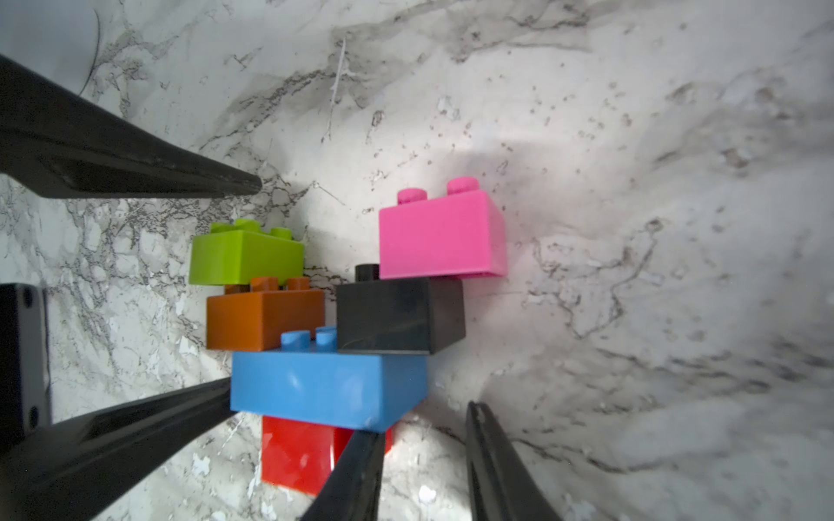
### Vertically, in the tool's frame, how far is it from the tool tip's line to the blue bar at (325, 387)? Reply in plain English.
That's 2.0 centimeters up, gripper frame.

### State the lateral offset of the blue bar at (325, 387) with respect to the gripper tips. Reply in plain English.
My estimate is 2.7 centimeters to the left.

